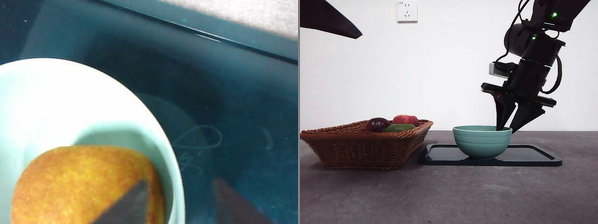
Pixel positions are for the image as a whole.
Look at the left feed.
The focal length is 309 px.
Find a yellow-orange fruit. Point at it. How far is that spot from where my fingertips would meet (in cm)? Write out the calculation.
Where the fingertips would meet: pixel (181, 189), depth: about 12.3 cm
Yellow-orange fruit: pixel (77, 199), depth: about 12.9 cm
Ahead = object depth - fingertip depth = 12.9 - 12.3 = 0.6 cm
Right of the fingertips: about -4.3 cm
Down from the fingertips: about 0.5 cm
Straight-line distance = sqrt(ahead^2 + right^2 + down^2) = sqrt(0.6^2 + (-4.3)^2 + 0.5^2) = 4.4 cm
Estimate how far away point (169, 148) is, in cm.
11.6
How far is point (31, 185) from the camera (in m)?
0.138
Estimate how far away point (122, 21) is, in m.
0.182
